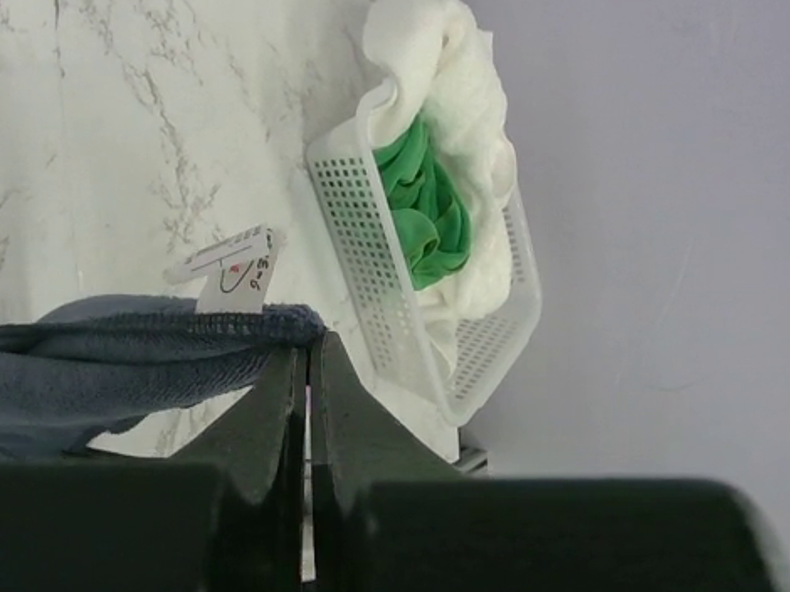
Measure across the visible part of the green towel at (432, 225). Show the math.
True span ≈ 14.7 cm
Edge pixels: (405, 133), (447, 275)
Apparent span = sqrt((447 - 405)^2 + (275 - 133)^2) = 148 px
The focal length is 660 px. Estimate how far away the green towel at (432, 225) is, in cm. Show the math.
Distance from the camera = focal length * true span / apparent span = 660 * 14.7 / 148 = 65.6 cm
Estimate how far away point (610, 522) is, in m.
0.032
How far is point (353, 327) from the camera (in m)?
0.713
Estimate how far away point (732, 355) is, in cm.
71.6
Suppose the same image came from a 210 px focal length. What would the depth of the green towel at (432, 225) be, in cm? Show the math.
Distance from the camera = focal length * true span / apparent span = 210 * 14.7 / 148 = 20.9 cm
